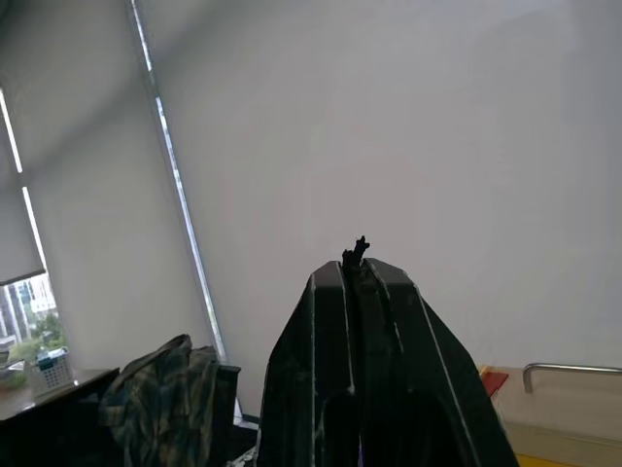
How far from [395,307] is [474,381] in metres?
0.02

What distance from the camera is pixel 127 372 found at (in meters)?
0.93

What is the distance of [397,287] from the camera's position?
0.08m

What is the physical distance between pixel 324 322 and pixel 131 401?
965 mm

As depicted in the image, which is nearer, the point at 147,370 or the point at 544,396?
the point at 544,396

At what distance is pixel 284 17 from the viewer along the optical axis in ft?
2.60

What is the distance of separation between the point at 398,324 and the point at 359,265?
0.03 m

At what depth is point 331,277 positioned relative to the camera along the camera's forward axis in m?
0.08

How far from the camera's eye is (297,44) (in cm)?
78.9

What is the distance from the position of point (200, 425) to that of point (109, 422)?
0.672ft

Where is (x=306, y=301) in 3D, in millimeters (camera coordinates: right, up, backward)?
(0, -13, -75)

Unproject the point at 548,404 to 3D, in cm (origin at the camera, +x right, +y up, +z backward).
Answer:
(22.3, -15.7, -35.0)

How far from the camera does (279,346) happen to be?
0.07 m

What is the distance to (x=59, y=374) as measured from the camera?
1.17 metres

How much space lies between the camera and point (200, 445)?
0.93 metres

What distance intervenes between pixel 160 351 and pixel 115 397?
137 mm

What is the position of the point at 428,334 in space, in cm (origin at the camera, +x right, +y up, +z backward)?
(2.1, -1.8, -6.7)

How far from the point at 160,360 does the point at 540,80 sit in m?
0.95

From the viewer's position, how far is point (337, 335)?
2.64 inches
